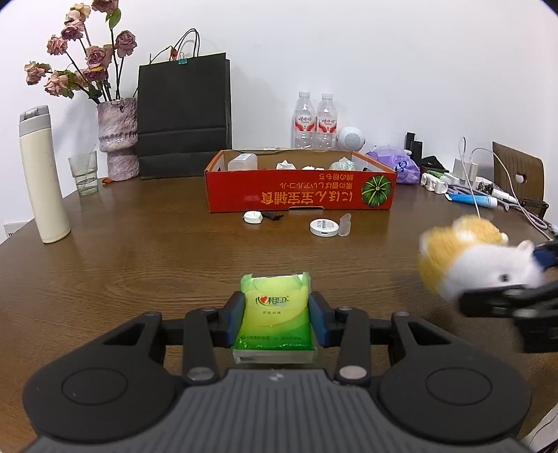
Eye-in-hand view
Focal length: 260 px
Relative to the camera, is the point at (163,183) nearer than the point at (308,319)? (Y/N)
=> N
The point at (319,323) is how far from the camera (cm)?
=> In this image, the depth of the point at (319,323) is roughly 11cm.
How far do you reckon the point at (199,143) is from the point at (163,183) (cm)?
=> The straight-line distance between the point at (199,143) and the point at (163,183) is 14cm.
